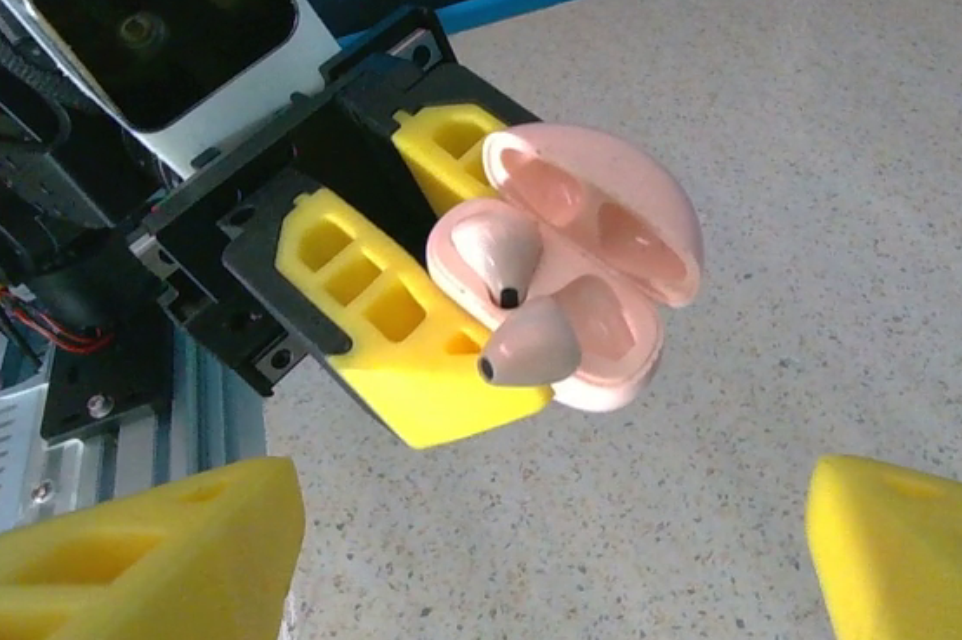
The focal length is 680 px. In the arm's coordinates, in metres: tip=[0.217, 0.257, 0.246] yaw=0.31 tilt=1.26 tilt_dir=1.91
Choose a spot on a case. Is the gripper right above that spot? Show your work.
Case: at (619, 283)
Where the gripper would land: below the image
Offset right in the image ≈ 0.012 m
Offset up in the image ≈ 0.040 m
Image right, in the arm's axes = (cos(yaw), sin(yaw)) = (cos(0.31), sin(0.31)) = (0.952, 0.305)
Image up, in the arm's axes = (-sin(yaw), cos(yaw)) = (-0.305, 0.952)
Move = offset right × image right + offset up × image up = 0.012 × (0.952, 0.305) + 0.040 × (-0.305, 0.952) = (-0.001, 0.042) m
Goal = tip + move = (0.217, 0.257) + (-0.001, 0.042) = (0.216, 0.299) m
Distance to move = √((-0.001)² + 0.042²) = 0.042 m
Lined up (within 0.02 m)? 0.042 ≥ 0.02, so no
